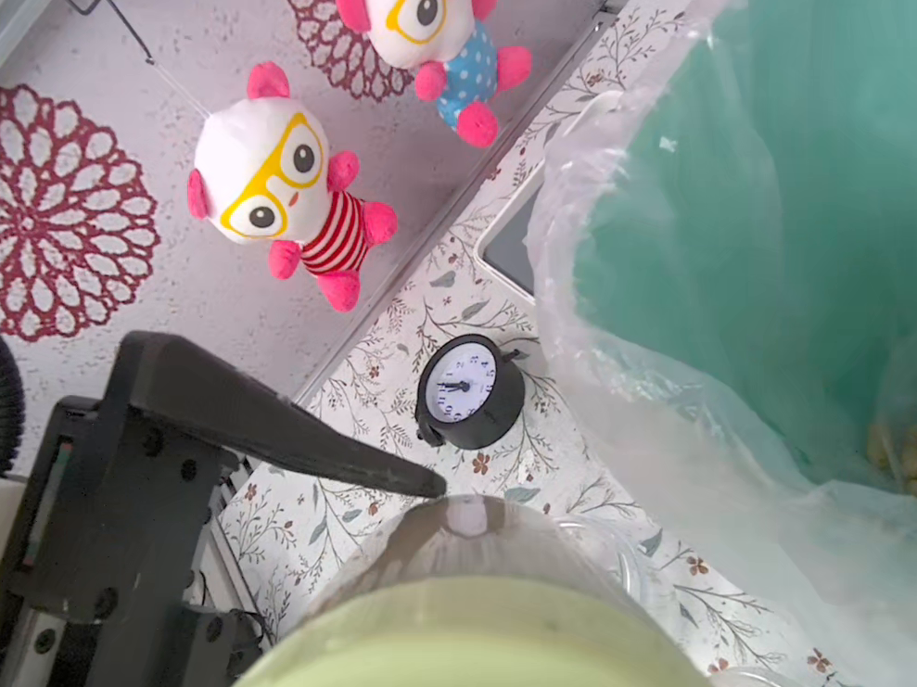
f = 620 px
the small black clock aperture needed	9.4cm
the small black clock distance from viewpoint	52.9cm
